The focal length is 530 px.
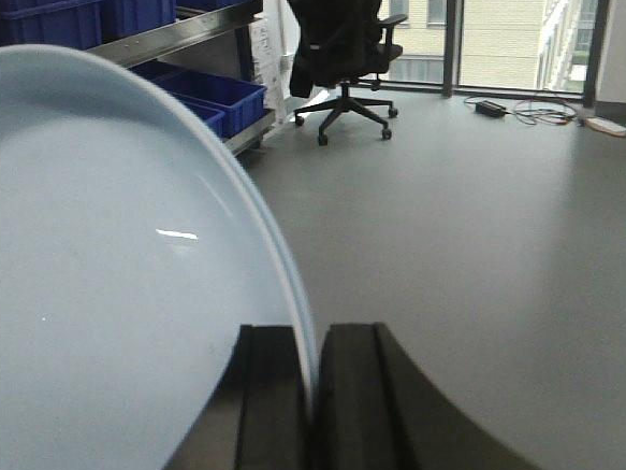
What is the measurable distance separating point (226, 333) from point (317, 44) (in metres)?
2.86

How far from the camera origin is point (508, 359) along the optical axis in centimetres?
143.4

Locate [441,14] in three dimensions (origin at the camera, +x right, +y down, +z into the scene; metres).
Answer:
(0.807, -1.381, 3.309)

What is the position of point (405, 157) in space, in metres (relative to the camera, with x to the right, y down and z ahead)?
(0.468, -0.392, 2.680)

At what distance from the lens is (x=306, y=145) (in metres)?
2.92

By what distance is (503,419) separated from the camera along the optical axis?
1.27 metres

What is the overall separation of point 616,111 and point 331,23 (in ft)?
5.27

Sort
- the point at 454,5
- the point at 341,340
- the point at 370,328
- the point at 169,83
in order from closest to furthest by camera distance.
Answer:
the point at 341,340
the point at 370,328
the point at 169,83
the point at 454,5

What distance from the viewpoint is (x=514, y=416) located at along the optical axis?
127.8 centimetres

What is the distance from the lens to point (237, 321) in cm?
17.2

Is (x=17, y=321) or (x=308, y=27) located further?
(x=308, y=27)

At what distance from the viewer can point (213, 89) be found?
8.962 ft

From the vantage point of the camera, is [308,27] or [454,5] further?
[454,5]

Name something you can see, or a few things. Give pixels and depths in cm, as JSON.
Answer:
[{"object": "shelf levels", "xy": [182, 37], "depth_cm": 209.8}, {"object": "large pale blue-white plate", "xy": [95, 280], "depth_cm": 19.6}]

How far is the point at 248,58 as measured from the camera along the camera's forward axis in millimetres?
2781

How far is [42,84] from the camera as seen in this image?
0.17 metres

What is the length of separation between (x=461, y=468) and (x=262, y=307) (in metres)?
0.10

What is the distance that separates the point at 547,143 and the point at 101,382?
284.5 cm
